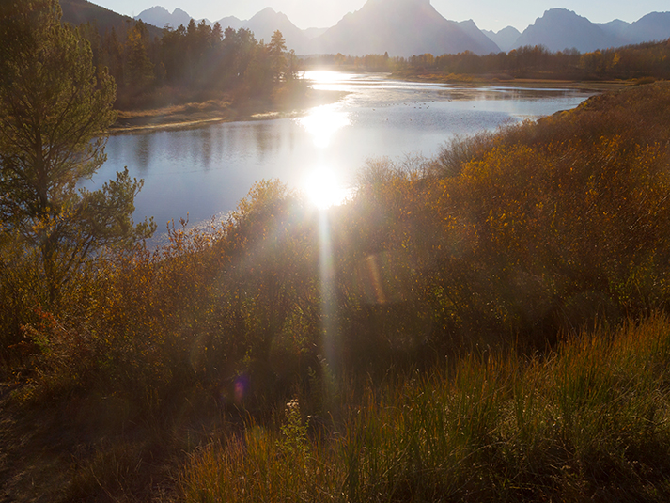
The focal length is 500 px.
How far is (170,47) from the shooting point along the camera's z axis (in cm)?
7861

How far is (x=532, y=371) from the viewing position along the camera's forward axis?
165 inches

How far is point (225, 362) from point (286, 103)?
69.2 metres

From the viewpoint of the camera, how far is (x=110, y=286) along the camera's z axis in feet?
25.1

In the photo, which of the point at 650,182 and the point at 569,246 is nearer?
the point at 569,246

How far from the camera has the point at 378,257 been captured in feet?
25.3

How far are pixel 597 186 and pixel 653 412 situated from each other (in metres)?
7.14

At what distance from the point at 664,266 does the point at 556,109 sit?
45285mm

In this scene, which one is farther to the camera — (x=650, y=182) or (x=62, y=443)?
(x=650, y=182)

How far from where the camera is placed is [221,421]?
5212 mm

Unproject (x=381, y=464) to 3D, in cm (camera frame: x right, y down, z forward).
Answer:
(26, 124, 288)

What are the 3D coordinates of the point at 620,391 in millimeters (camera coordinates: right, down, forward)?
(1911, 953, 3576)

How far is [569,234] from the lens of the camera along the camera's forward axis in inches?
294

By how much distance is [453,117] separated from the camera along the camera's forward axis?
47079 mm

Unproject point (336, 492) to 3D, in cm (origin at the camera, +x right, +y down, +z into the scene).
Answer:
(0, 137, 281)

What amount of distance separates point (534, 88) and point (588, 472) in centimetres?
8792

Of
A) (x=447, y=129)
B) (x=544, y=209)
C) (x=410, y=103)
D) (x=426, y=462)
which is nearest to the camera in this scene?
(x=426, y=462)

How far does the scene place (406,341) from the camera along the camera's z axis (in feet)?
20.8

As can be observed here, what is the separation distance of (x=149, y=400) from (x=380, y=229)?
4.90 metres

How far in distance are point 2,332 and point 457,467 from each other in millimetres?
9711

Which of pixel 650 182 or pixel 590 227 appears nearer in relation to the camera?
pixel 590 227

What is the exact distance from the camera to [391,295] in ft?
22.5

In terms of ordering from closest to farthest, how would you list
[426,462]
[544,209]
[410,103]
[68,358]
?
1. [426,462]
2. [68,358]
3. [544,209]
4. [410,103]
